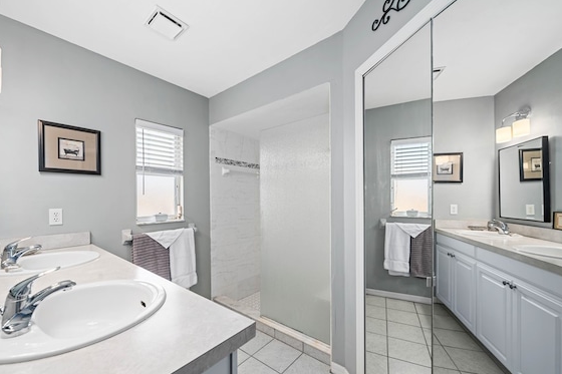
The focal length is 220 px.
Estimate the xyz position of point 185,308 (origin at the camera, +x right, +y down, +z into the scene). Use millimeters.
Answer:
(-327, 413, 714)

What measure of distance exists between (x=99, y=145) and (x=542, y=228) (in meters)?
3.07

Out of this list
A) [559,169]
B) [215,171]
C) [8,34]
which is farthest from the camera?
[215,171]

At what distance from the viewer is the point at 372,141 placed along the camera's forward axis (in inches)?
56.3

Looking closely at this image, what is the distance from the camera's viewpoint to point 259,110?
7.03 feet

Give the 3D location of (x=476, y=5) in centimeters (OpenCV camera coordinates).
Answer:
(94, -88, 116)

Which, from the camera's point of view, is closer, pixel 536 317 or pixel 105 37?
pixel 536 317

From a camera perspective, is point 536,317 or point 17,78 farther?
point 17,78

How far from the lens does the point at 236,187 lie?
112 inches

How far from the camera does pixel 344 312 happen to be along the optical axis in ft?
5.12

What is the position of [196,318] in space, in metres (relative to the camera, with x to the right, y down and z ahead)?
(-0.27, 0.41, 0.66)

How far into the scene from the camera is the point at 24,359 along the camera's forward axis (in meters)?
0.45

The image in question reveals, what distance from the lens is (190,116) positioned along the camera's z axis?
241cm

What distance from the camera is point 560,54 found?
109 centimetres

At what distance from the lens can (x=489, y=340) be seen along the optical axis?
145 centimetres

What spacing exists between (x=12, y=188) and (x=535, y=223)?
3.29 metres

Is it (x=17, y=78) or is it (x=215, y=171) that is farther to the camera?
(x=215, y=171)

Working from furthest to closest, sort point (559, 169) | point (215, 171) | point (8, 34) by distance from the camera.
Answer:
point (215, 171) > point (8, 34) > point (559, 169)

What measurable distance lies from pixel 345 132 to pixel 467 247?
1.25m

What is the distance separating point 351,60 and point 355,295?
1540mm

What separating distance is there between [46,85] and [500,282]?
334cm

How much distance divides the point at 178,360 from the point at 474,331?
6.53ft

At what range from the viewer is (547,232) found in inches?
51.1
